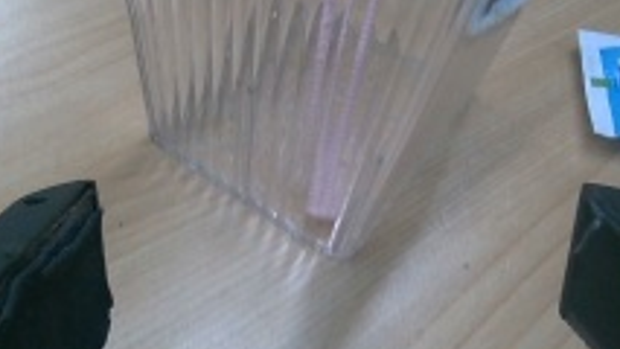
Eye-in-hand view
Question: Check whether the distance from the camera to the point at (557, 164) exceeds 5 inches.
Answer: Yes.

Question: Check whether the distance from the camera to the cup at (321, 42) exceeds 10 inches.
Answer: No.

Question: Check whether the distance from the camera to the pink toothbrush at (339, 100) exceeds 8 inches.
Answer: No.

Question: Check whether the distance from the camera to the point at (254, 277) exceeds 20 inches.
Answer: No.

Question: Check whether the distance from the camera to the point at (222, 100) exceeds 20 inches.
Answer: No.

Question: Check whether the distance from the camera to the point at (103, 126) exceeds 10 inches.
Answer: No.

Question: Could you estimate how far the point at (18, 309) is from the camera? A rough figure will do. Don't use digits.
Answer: Three inches.

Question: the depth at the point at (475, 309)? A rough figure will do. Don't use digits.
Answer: Seven inches.

